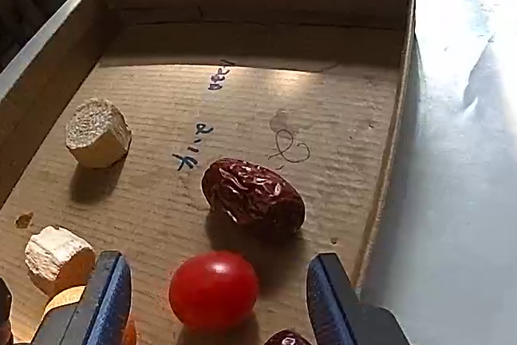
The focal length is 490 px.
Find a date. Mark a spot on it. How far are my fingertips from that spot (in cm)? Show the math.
Where the fingertips would meet: pixel (219, 271), depth ≈ 12.9 cm
Date: pixel (238, 188), depth ≈ 18.2 cm
Ahead = object depth - fingertip depth = 18.2 - 12.9 = 5.3 cm
Right of the fingertips ≈ 0.8 cm
Down from the fingertips ≈ -1.7 cm
Distance = sqrt(ahead^2 + right^2 + down^2) = sqrt(5.3^2 + 0.8^2 + (-1.7)^2) = 5.6 cm
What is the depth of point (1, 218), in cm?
25.3
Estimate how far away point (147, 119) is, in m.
0.26
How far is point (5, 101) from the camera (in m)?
0.26
